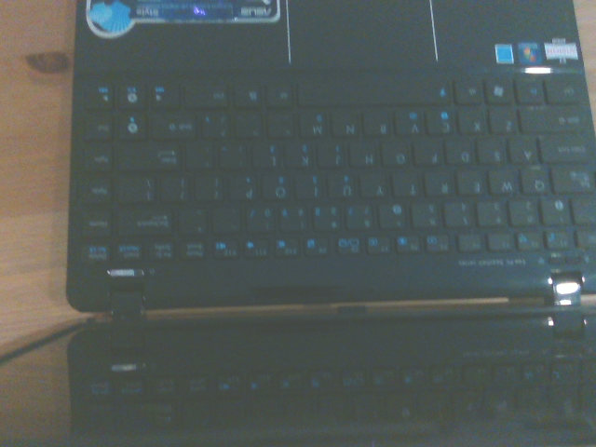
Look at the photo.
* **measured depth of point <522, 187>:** 32.3 centimeters.
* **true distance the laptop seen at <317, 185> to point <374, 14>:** 10.9 centimeters.
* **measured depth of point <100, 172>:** 30.9 centimeters.
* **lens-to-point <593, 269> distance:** 31.9 centimeters.
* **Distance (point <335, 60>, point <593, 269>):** 18.8 centimeters.
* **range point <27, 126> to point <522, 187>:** 28.4 centimeters.
